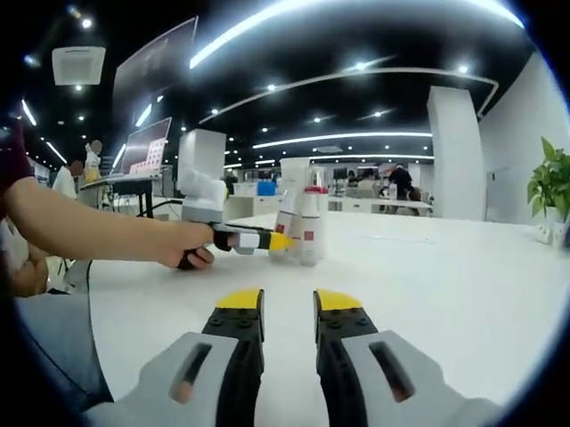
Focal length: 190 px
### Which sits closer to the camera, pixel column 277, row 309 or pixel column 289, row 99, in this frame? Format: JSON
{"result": "pixel column 277, row 309"}

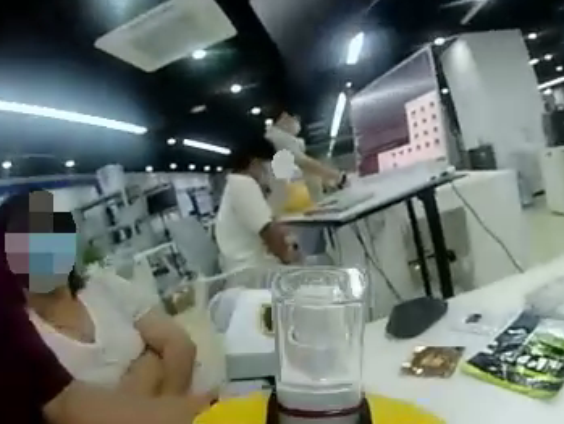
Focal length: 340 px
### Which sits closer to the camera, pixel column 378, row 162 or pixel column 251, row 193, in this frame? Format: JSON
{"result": "pixel column 378, row 162"}

